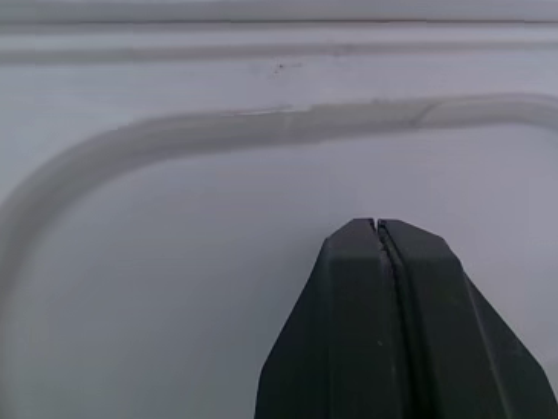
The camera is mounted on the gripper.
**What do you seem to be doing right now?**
I seem to be positioning my gripper close to a pale, smooth surface, though the exact task isn't clear.

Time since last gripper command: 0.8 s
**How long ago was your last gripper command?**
My last gripper command was 0.8 s ago.

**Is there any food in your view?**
No, none is visible.

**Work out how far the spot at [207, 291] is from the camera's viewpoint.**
Roughly 4 in.

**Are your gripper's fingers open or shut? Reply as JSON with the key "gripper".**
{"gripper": "shut"}

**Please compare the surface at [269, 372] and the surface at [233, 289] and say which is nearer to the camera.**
The surface at [269, 372].

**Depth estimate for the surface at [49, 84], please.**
Roughly 4 in.

